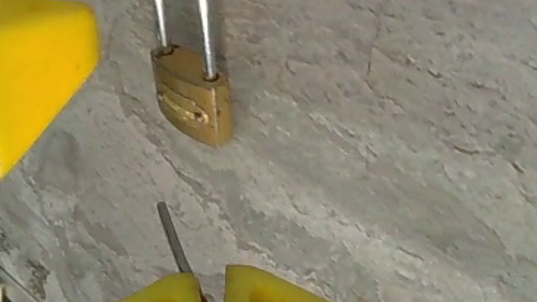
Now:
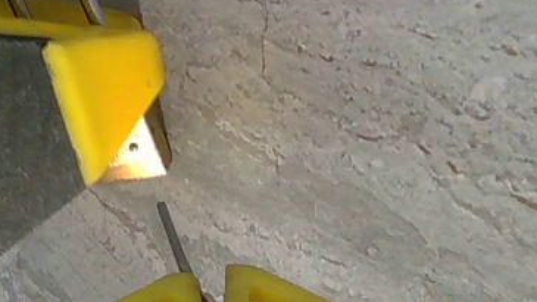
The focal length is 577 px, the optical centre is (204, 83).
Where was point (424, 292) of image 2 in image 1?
[496, 291]
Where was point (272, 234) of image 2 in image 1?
[352, 222]
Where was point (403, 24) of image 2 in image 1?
[517, 55]
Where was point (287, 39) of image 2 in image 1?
[397, 50]
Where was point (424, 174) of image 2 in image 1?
[514, 190]
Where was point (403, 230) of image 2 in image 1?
[485, 235]
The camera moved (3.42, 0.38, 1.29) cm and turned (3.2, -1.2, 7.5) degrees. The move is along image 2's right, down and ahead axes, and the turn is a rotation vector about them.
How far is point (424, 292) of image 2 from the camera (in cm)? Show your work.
In image 1: (496, 291)
Lens distortion: small
Corrected for the turn = (496, 291) rotated by (-3.2, 1.2, -7.5) degrees = (545, 288)
Parallax in x = 545 - 424 = 121 px
Pixels from centre = 545 - 204 = 341 px
Depth = (focal length × move right - pixels from centre × move ahead) / parallax = (577 × 3.42 - 341 × 1.29) / 121 = (1973.34 - 439.89) / 121 = 1533.45 / 121 = 12.7 cm
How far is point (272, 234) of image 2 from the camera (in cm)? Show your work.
In image 1: (352, 222)
Lens distortion: small
Corrected for the turn = (352, 222) rotated by (-3.2, 1.2, -7.5) degrees = (387, 236)
Parallax in x = 387 - 272 = 115 px
Pixels from centre = 387 - 204 = 183 px
Depth = (focal length × move right - pixels from centre × move ahead) / parallax = (577 × 3.42 - 183 × 1.29) / 115 = (1973.34 - 236.07) / 115 = 1737.27 / 115 = 15.1 cm
